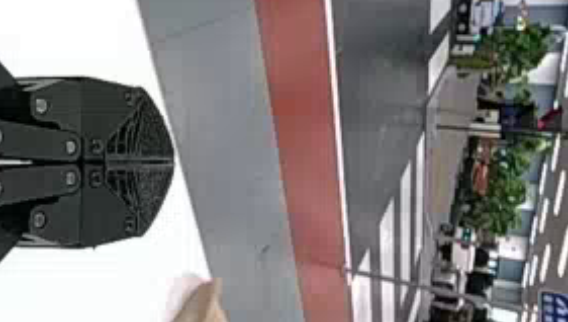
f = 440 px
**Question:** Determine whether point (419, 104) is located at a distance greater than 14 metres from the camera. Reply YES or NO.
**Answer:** NO

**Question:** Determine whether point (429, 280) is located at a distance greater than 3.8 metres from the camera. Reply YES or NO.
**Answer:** YES

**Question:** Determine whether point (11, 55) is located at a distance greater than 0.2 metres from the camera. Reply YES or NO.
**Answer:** YES

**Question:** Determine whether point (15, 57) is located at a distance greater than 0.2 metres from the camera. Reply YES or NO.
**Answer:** YES

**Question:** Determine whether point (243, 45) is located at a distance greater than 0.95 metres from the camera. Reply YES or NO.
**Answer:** YES

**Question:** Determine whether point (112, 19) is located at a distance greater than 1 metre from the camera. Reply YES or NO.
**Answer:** NO

